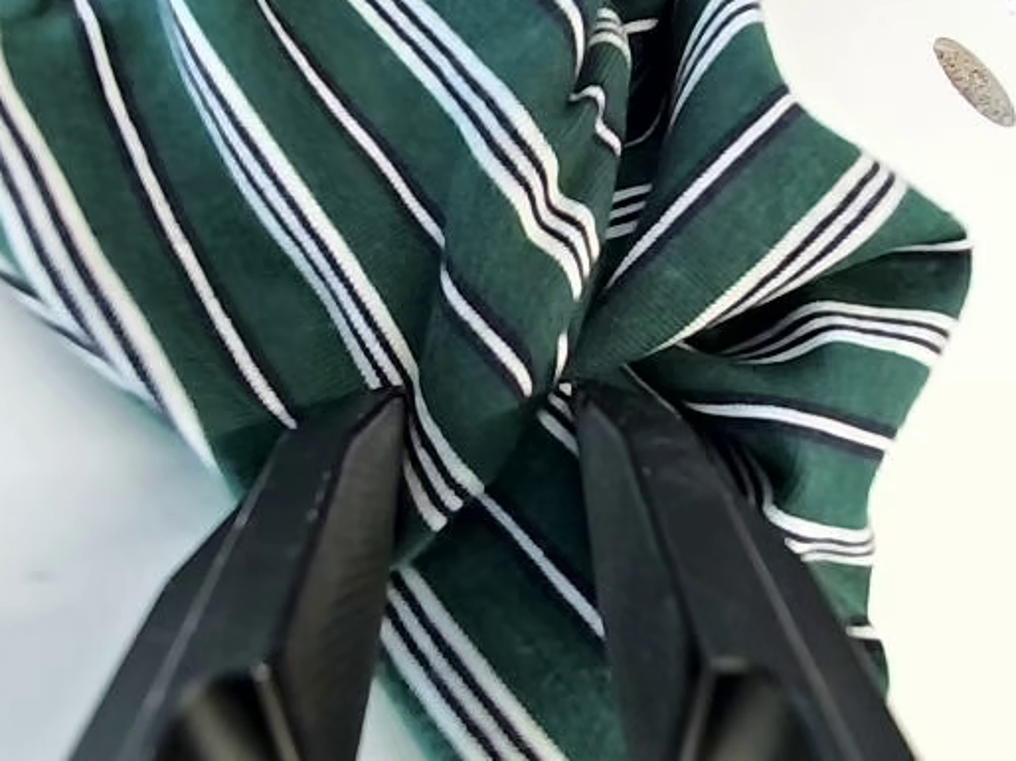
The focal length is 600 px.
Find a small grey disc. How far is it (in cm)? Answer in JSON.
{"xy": [977, 78], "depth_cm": 28.0}
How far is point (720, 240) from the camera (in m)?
0.10
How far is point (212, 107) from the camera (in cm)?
10.3
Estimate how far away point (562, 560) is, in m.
0.09
